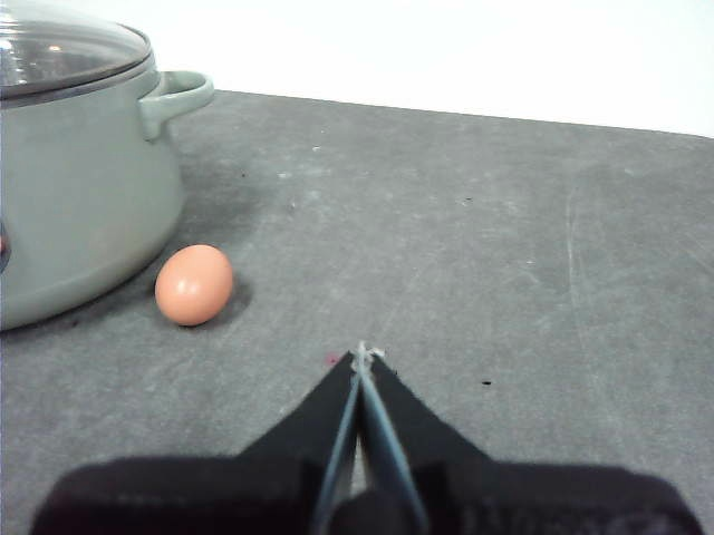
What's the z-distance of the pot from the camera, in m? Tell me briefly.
The depth is 0.275 m.
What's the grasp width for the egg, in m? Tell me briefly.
It measures about 0.052 m.
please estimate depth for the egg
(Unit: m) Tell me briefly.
0.293 m or so.
